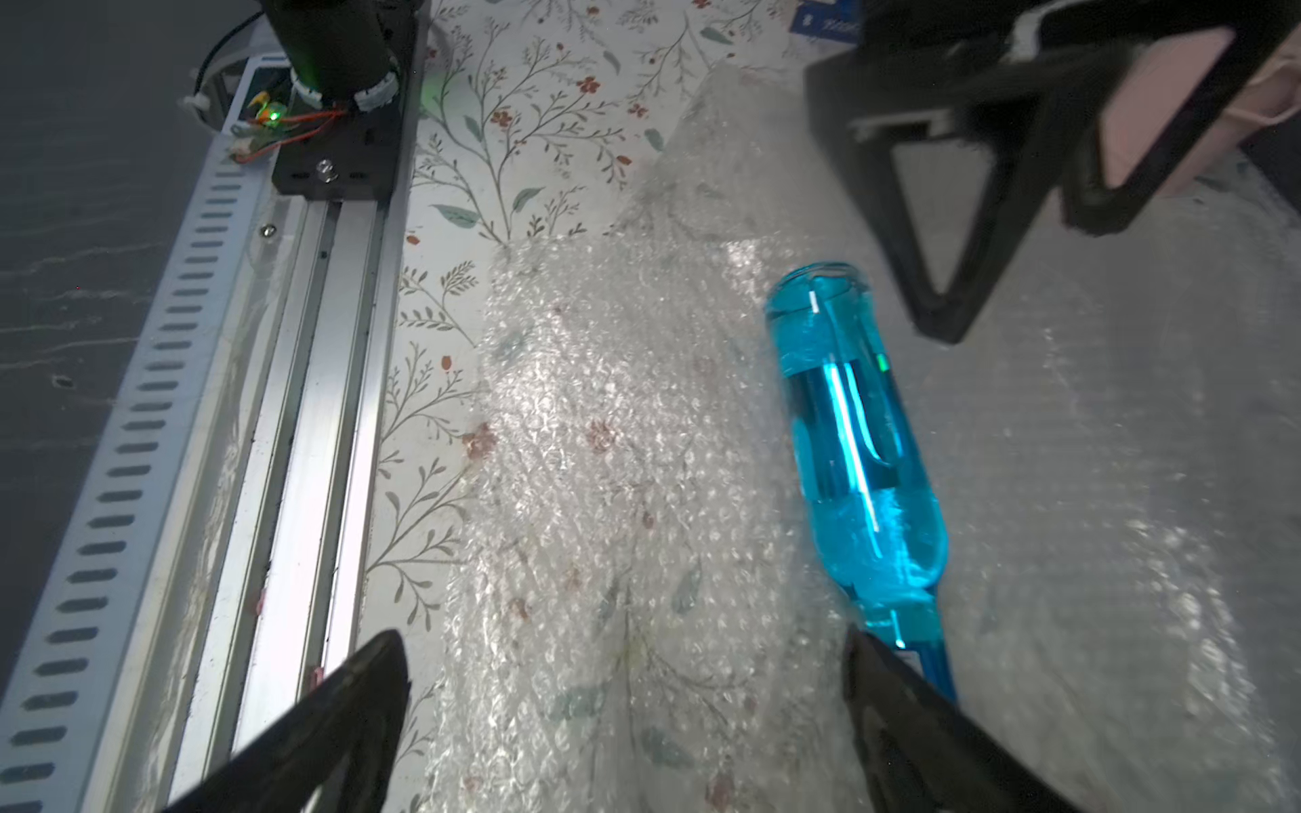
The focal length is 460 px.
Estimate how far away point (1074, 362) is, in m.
0.294
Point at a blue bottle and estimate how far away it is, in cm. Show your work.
Position in the image: (874, 509)
Opposite edges: (808, 503), (924, 470)
Apparent span = √((924 − 808)² + (503 − 470)²) = 121 px
Real span ≈ 4.9 cm
Distance from the camera = focal length × real span / apparent span = 460 × 4.9 / 121 = 18.6 cm
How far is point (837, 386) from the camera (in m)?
0.205
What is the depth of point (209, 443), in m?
0.226
